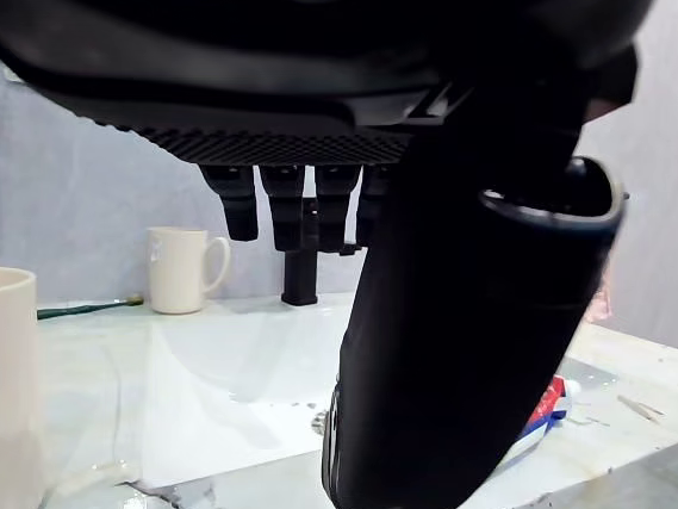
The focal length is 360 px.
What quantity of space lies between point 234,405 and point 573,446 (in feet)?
0.852

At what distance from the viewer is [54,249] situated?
1.641 feet

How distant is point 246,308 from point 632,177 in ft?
3.632

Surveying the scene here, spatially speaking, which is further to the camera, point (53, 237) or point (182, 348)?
point (53, 237)

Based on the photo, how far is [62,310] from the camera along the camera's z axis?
1.605 ft

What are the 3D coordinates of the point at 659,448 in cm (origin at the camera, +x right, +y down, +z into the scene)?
(23.7, 14.3, 25.6)

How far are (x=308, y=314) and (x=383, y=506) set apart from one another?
0.519 m

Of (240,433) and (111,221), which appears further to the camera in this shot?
(111,221)

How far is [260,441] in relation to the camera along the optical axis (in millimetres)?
242

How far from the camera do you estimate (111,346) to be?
40.5 centimetres

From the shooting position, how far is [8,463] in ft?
0.445

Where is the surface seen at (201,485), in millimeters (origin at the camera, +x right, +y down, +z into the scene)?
(-78, 132, 199)

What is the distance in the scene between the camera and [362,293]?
0.062 m

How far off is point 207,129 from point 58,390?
353mm

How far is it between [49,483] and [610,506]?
1.090ft

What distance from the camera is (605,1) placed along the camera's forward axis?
42 mm

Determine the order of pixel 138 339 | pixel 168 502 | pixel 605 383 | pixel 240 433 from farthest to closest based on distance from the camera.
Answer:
pixel 138 339, pixel 605 383, pixel 240 433, pixel 168 502

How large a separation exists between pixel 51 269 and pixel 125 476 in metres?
0.418

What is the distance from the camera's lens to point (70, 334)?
1.447ft

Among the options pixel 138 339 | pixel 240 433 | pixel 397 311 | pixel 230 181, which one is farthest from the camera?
pixel 138 339

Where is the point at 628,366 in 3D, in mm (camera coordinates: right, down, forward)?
(337, 131, 413)

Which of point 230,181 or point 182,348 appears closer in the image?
point 230,181

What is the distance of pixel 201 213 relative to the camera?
1.879ft
